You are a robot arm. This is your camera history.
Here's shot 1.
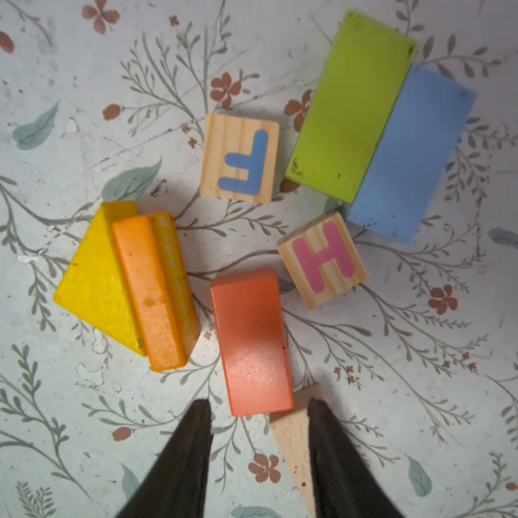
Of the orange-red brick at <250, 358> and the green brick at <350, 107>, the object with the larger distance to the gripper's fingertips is the green brick.
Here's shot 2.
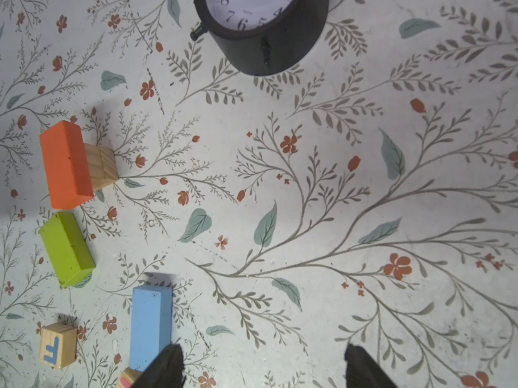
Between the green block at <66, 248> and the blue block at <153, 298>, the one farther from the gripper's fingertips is the green block.
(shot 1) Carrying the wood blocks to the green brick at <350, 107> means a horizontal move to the right in the frame.
